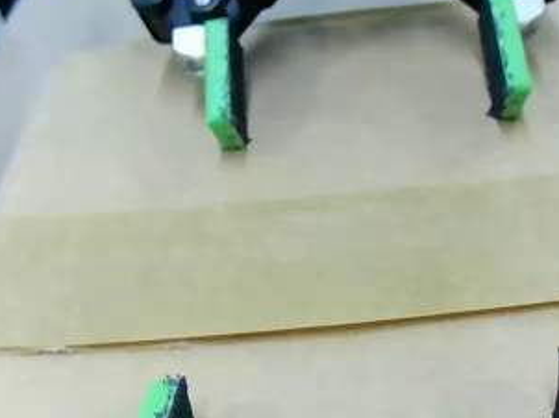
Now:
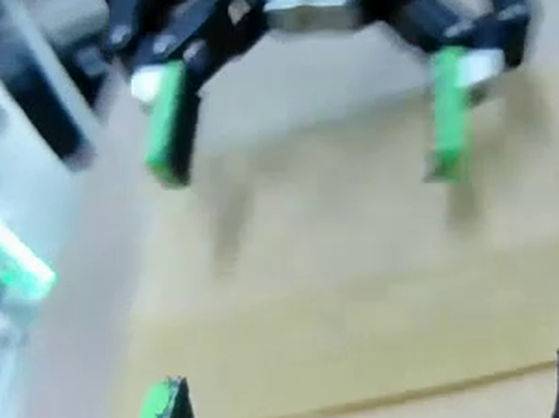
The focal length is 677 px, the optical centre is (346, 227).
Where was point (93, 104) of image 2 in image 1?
[5, 11]
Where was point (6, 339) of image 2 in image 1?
out of view
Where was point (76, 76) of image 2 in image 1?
out of view
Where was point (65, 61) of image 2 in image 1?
out of view
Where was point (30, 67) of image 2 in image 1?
out of view
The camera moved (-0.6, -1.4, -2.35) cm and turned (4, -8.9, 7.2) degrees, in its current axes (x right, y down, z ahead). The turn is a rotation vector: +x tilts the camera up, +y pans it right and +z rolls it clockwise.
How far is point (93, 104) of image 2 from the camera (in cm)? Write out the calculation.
In image 1: (5, 11)
Lens distortion: too large to triangulate
Depth ~ 182.6 cm
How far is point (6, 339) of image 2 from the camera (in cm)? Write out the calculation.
In image 1: out of view, so can't triangulate
Depth ~ 63.8 cm
